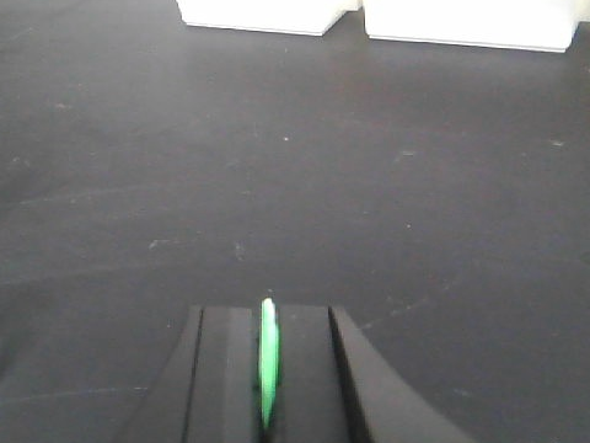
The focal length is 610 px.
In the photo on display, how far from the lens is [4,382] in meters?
0.235

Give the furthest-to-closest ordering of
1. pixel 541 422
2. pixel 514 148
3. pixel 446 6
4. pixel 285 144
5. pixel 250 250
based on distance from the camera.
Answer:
pixel 446 6
pixel 285 144
pixel 514 148
pixel 250 250
pixel 541 422

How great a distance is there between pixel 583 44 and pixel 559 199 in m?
0.153

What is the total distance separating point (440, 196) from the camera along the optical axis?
29.4 cm

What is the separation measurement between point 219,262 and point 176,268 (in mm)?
20

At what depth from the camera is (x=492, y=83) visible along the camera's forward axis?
1.201 ft

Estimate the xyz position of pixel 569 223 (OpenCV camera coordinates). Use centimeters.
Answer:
(11.8, 0.1, 27.0)

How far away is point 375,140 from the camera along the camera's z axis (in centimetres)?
33.7

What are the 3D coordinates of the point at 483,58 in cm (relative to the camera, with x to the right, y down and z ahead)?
(11.9, -10.3, 38.9)

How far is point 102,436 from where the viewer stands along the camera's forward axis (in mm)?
213

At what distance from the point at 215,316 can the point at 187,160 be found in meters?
0.246

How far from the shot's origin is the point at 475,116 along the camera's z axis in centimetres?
34.3

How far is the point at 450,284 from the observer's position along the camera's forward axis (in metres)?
0.251

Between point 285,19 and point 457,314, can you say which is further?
point 285,19

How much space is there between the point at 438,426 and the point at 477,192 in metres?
0.229

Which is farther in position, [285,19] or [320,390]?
[285,19]

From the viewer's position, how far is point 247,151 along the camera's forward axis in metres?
0.345

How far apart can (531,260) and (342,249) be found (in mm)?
78

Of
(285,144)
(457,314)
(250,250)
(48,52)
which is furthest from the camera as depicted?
(48,52)

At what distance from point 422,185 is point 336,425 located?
0.227 meters

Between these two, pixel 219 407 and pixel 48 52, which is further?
pixel 48 52

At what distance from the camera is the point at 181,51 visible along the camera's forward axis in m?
0.470

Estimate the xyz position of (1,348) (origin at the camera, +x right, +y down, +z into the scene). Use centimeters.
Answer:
(-12.0, 5.2, 24.8)
